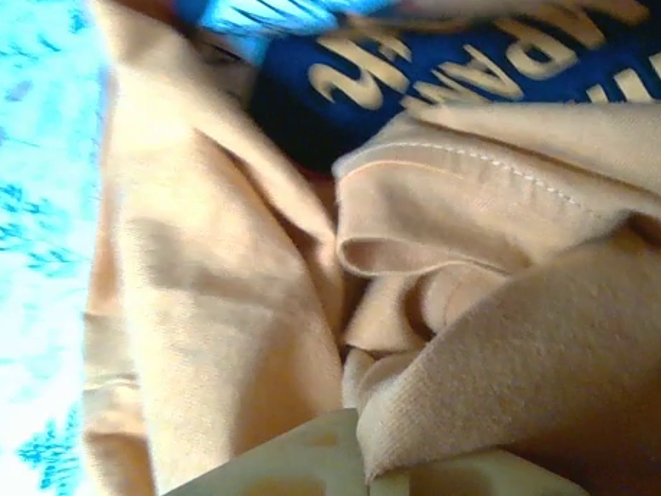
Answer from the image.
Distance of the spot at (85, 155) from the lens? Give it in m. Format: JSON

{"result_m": 0.315}

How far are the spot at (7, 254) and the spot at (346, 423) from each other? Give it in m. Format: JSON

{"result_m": 0.281}

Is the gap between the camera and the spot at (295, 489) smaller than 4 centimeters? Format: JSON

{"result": false}

